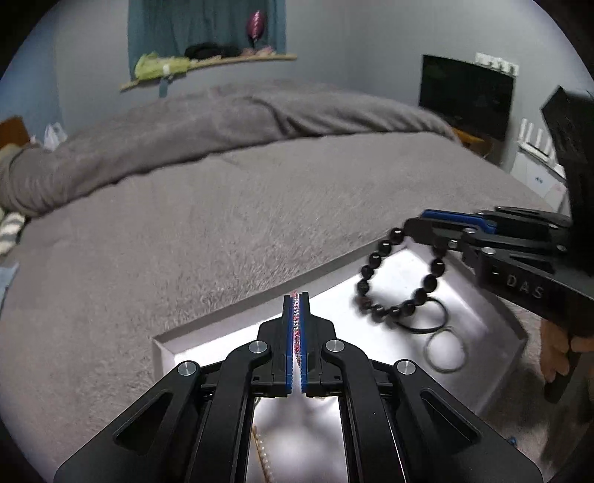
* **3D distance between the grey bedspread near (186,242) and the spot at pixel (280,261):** 14 cm.
